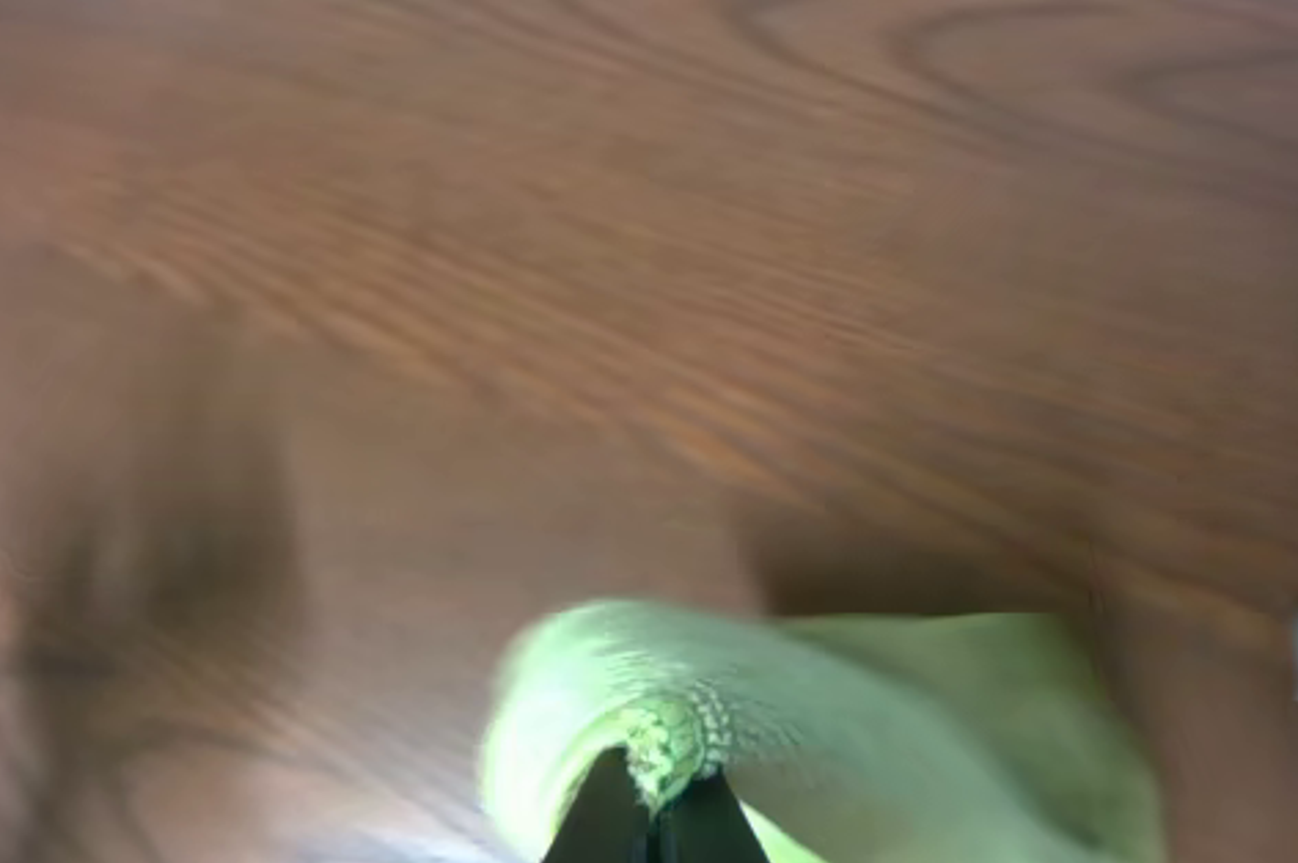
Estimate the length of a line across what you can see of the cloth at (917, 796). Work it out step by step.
True size ~ 25.8 cm
Edges: (481, 781), (1160, 805)
Size in pixels = sqrt((1160 - 481)**2 + (805 - 781)**2) = 679 px
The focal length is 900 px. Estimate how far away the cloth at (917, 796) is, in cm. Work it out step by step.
Depth = focal length * true size / size in pixels = 900 * 25.8 / 679 = 34.2 cm
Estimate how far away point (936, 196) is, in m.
0.41
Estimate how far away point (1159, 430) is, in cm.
36.0
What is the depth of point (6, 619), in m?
0.44
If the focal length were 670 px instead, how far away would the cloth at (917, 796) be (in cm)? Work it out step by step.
Depth = focal length * true size / size in pixels = 670 * 25.8 / 679 = 25.5 cm
